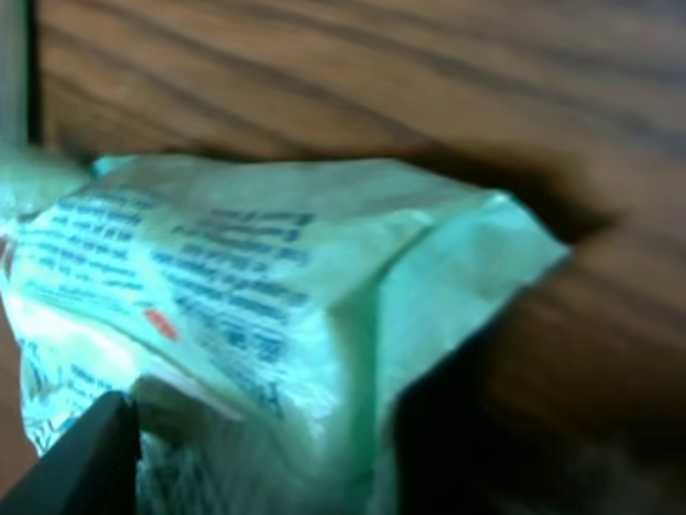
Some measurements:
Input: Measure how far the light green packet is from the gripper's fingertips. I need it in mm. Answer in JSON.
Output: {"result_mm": 34}
